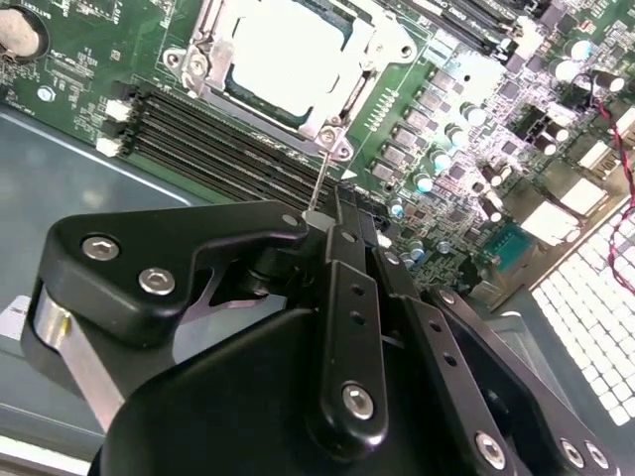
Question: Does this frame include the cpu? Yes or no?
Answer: Yes.

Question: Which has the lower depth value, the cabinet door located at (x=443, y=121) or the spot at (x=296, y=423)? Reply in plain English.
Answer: I can't see the cabinet door here.

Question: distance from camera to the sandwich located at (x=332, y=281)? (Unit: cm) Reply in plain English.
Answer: I can't answer that: there isn't a sandwich in the photo.

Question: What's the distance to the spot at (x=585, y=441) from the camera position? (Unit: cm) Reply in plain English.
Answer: I'd say 8.2 centimeters.

